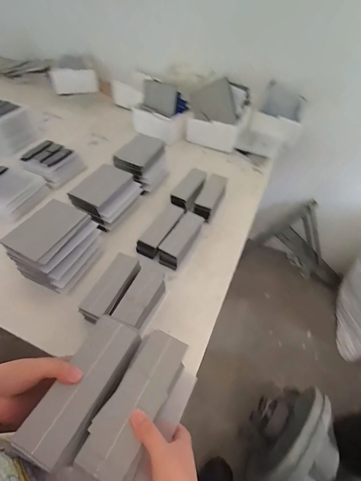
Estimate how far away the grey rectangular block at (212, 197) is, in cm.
82.1
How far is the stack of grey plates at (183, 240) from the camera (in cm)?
72.1
